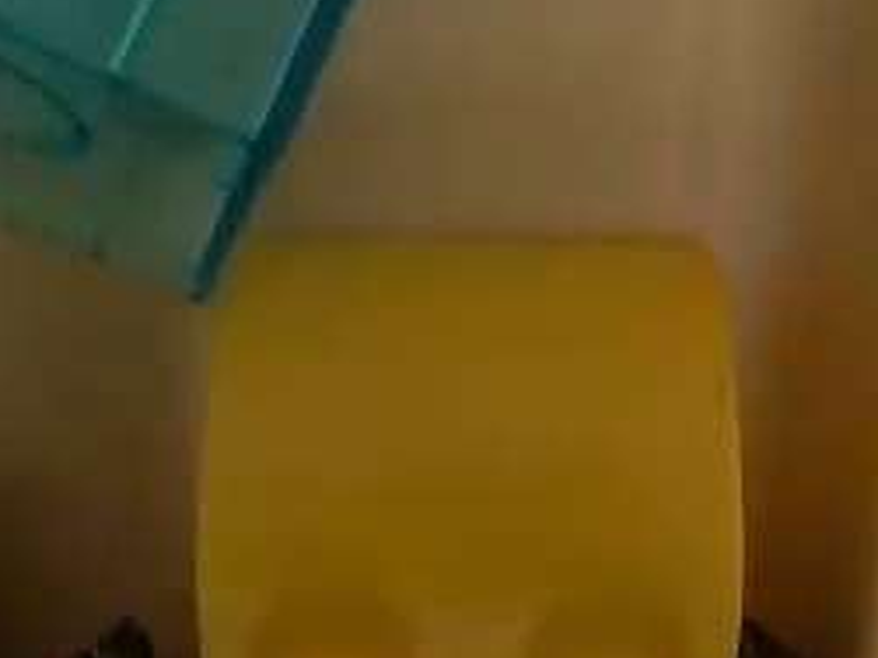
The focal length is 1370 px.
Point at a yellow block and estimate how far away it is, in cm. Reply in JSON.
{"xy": [473, 446], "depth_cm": 7.8}
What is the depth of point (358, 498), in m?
0.08
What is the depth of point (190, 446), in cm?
10.1
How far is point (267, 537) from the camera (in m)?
0.08
